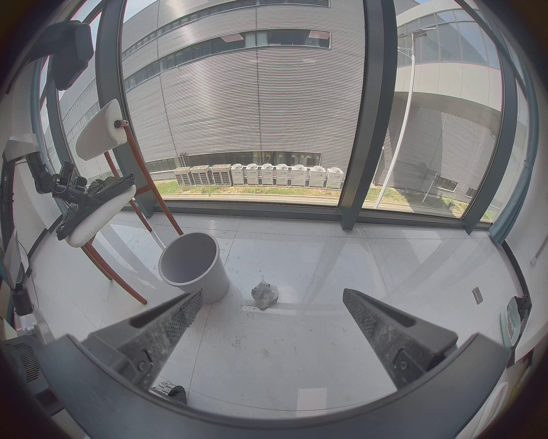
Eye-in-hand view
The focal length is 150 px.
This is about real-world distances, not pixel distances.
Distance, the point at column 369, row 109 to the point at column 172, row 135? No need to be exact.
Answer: 109 cm
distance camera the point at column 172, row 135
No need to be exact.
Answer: 74 cm
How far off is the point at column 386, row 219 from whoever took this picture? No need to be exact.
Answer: 88 cm
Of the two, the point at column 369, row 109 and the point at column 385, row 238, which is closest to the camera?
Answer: the point at column 369, row 109
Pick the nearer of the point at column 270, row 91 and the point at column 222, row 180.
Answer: the point at column 270, row 91
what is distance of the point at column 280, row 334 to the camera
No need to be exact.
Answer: 47 cm
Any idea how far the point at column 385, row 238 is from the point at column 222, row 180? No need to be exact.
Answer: 112 cm
